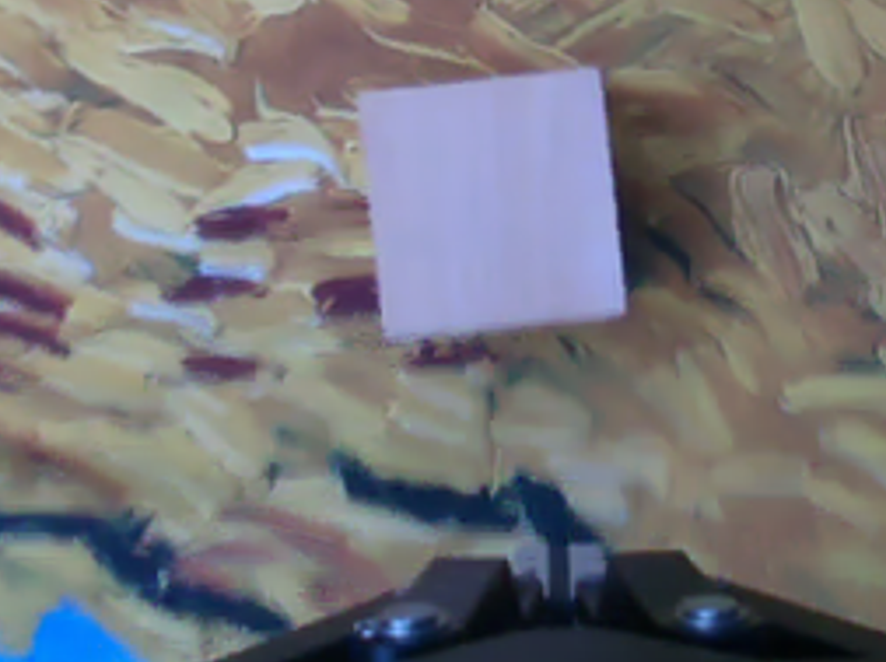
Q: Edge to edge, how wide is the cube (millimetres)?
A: Best guess: 60 millimeters.
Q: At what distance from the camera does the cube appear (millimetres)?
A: Roughly 398 millimeters.
